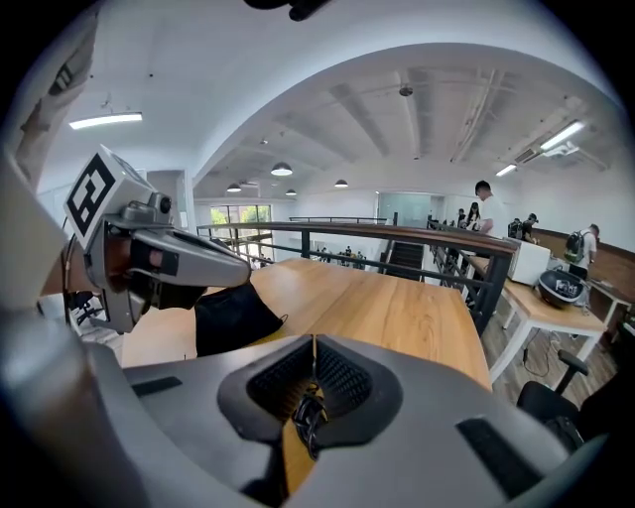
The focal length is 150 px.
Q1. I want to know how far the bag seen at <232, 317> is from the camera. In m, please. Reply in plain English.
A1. About 0.40 m from the camera.

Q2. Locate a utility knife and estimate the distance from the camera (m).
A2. I'd need a view that shows the utility knife, and this one doesn't.

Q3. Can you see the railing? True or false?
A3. true

